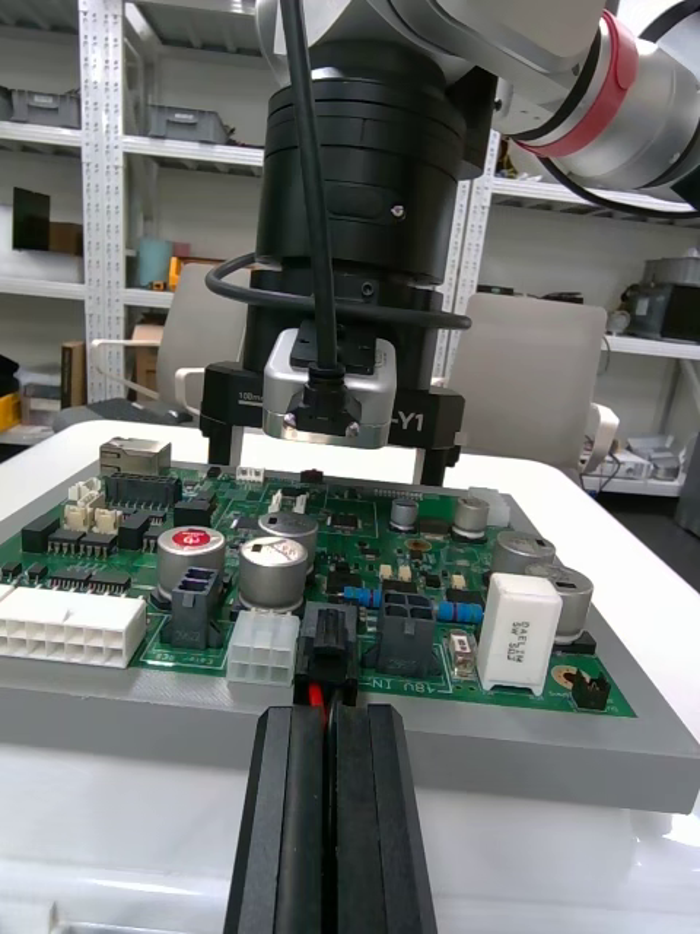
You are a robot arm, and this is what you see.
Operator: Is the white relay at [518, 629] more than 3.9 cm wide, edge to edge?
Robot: no
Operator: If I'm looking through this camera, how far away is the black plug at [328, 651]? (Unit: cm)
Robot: ~12.3 cm
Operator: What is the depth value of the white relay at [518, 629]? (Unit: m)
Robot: ~0.127 m
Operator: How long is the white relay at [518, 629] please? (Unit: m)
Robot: ~0.026 m
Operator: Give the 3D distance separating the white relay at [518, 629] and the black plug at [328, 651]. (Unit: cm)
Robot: ~4.3 cm
